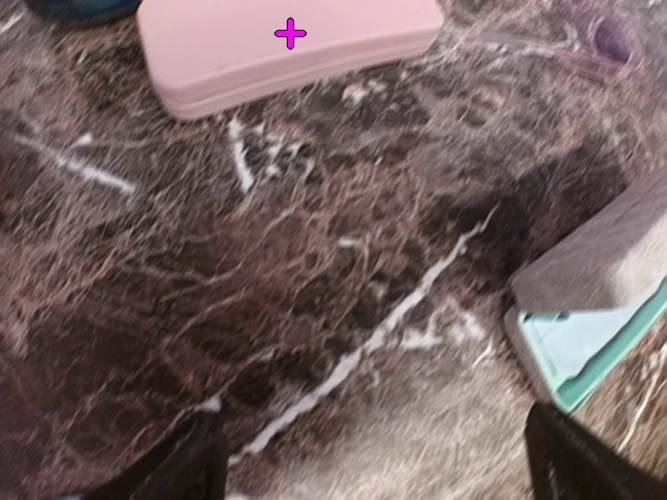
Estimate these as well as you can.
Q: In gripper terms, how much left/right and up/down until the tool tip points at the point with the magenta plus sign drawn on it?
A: Left by 41 mm, up by 95 mm
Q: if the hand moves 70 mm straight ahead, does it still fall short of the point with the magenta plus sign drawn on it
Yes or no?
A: Yes
